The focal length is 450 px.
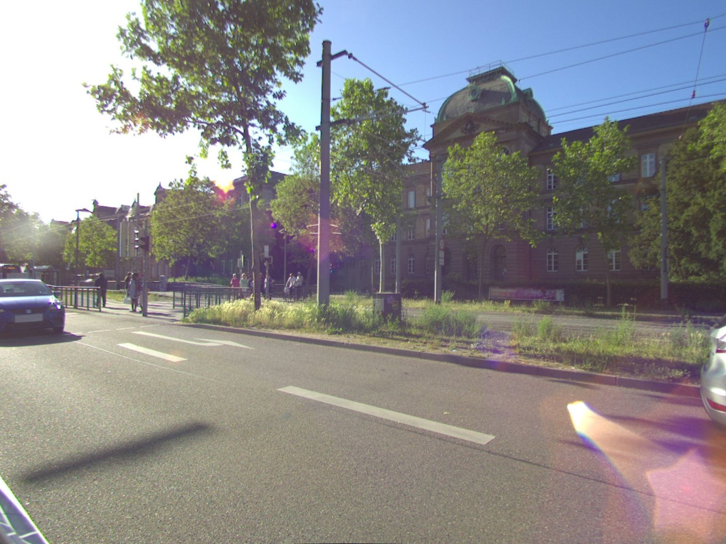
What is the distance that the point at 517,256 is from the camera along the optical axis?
51.1 m

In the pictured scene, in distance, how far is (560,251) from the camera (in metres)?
51.6

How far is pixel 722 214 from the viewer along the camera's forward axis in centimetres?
2908

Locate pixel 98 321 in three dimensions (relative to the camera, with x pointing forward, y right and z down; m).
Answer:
(15.39, -9.14, 1.65)

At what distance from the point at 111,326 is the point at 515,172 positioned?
27.8 metres

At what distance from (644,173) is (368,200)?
3977cm

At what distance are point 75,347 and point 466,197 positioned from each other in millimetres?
25792

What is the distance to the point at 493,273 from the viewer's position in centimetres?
5337

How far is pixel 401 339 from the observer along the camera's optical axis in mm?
9750

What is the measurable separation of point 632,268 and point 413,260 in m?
27.0

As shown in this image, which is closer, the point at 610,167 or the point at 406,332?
the point at 406,332

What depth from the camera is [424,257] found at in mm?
63413

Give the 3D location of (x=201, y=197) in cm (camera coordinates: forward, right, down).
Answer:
(5597, -2018, -901)

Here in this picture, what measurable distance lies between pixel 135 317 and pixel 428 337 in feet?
38.9

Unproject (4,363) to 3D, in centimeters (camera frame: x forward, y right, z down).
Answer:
(779, -631, 157)

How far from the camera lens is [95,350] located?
922cm

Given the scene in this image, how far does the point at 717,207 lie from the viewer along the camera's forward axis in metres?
29.6

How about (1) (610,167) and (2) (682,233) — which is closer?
(1) (610,167)

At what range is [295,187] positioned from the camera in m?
41.0

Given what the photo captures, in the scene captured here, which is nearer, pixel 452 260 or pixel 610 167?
pixel 610 167

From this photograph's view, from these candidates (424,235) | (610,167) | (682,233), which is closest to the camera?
(610,167)

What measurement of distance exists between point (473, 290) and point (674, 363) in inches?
1016

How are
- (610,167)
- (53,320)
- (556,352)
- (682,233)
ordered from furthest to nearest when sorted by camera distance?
(682,233), (610,167), (53,320), (556,352)
